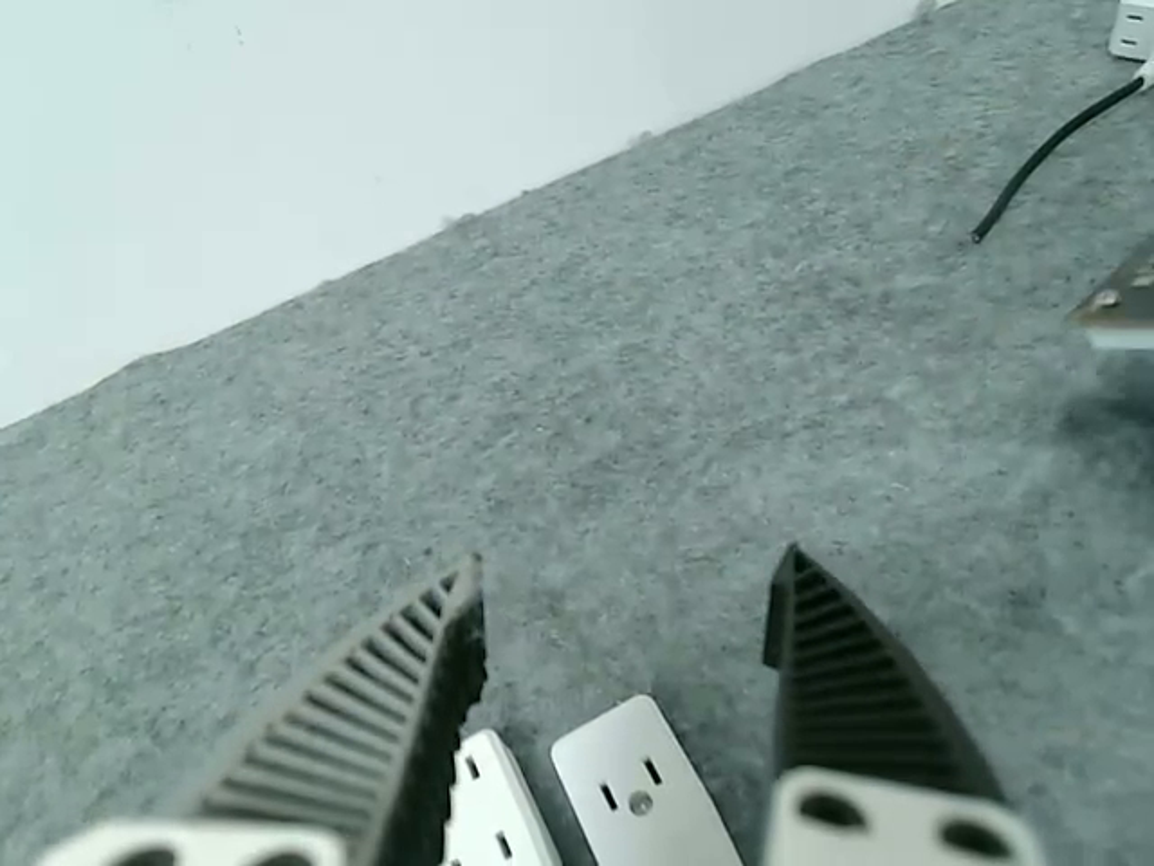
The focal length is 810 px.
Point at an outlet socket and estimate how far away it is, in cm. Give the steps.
Location: (622, 794)
Opposite edges: (585, 832), (698, 775)
Apparent size = √((698 − 585)² + (832 − 775)²) = 127 px
Physical size ≈ 2.9 cm
Depth = focal length × physical size / apparent size = 810 × 2.9 / 127 = 18.5 cm
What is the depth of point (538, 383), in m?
0.329
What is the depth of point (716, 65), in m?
0.431
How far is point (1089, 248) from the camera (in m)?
0.310
